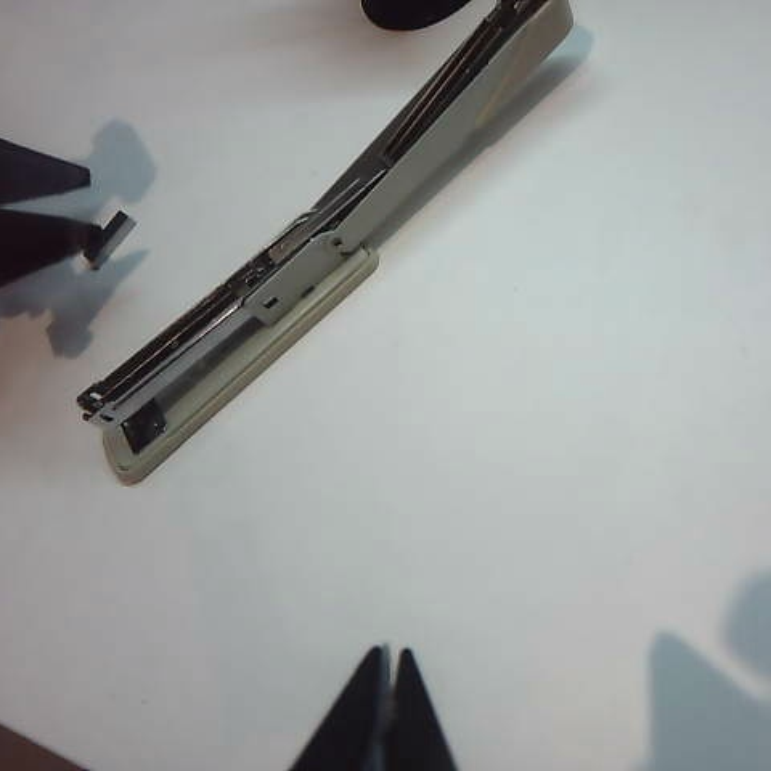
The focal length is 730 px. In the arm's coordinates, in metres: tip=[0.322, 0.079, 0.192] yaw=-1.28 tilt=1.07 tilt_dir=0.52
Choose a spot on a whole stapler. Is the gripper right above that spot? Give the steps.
Whole stapler: pixel (163, 394)
Where the gripper would land: (630, 725)
Offset right in the image ~ -0.205 m
Offset up in the image ~ 0.139 m
Image right, in the arm's axes = (cos(yaw), sin(yaw)) = (cos(-1.28), sin(-1.28)) = (0.287, -0.958)
Image up, in the arm's axes = (-sin(yaw), cos(yaw)) = (0.958, 0.287)
Move = offset right * image right + offset up * image up = -0.205 * (0.287, -0.958) + 0.139 * (0.958, 0.287) = (0.074, 0.236) m
Target = tip + move = (0.322, 0.079) + (0.074, 0.236) = (0.396, 0.315) m
Distance to move = sqrt(0.074**2 + 0.236**2) = 0.247 m
Lined up (within 0.02 m)? 0.247 >= 0.02, so no
